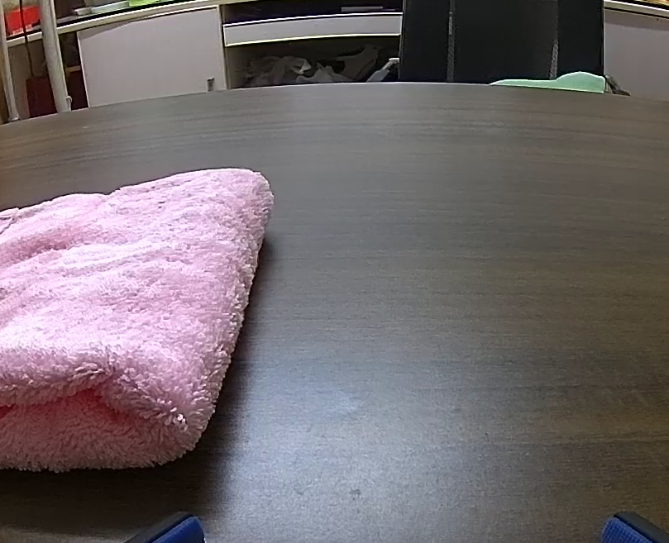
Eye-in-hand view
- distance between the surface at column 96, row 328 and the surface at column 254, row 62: 62.2 in
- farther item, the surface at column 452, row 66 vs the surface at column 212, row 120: the surface at column 452, row 66
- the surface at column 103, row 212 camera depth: 11.0 in
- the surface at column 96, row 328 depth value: 7.3 in
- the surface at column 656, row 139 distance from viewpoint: 17.4 in
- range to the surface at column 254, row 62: 64.5 in
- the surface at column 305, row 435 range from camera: 7.2 in
